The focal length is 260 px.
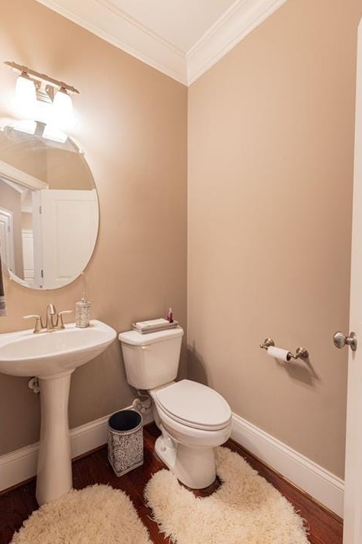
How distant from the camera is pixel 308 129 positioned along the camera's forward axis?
4.27 ft

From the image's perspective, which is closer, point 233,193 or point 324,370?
point 324,370

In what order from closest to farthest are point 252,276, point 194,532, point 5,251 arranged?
1. point 194,532
2. point 5,251
3. point 252,276

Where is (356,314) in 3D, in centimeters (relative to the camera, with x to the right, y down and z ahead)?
(59, 14, 89)

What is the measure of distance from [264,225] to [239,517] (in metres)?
1.44

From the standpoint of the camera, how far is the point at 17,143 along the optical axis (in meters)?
1.36

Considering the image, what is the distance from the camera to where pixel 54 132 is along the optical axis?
4.78 ft

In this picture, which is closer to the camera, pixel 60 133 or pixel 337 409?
pixel 337 409

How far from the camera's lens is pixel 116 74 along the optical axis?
1680 millimetres

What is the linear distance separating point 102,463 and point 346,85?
2301 mm

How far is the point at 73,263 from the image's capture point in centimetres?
155

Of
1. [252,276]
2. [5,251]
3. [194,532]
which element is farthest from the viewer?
[252,276]

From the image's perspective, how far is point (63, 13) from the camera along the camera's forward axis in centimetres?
146

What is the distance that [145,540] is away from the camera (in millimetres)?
1113

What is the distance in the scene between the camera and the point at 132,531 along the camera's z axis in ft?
3.77

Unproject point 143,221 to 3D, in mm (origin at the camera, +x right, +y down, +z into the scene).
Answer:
(-262, -348, 1835)

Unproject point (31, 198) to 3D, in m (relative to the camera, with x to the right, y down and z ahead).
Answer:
(-0.81, -0.40, 1.43)

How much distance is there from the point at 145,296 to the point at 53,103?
124 centimetres

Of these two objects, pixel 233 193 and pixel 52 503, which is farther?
pixel 233 193

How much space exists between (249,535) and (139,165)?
80.8 inches

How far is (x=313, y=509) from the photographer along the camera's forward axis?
4.12 ft

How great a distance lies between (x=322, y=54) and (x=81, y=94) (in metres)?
1.27

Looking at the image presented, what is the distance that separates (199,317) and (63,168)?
1338 mm
